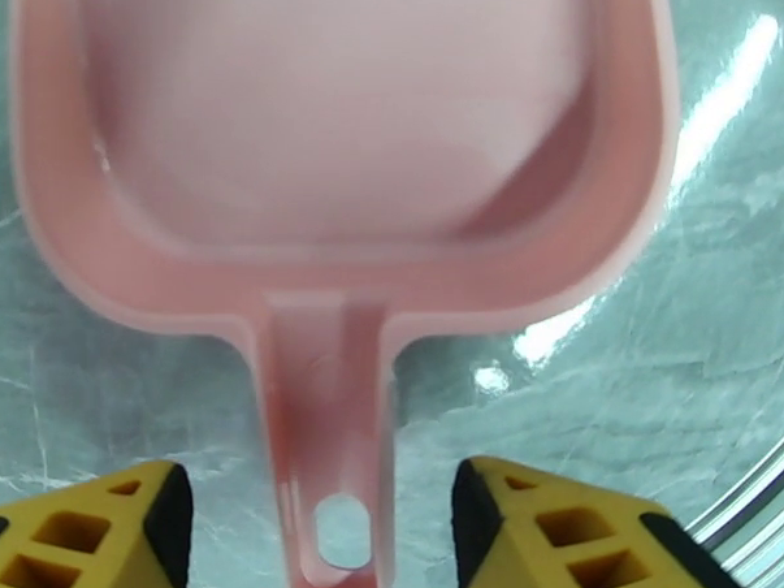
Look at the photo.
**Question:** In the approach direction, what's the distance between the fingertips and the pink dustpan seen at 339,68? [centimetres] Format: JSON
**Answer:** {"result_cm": 6.3}

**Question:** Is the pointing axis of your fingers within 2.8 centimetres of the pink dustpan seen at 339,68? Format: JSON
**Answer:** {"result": false}

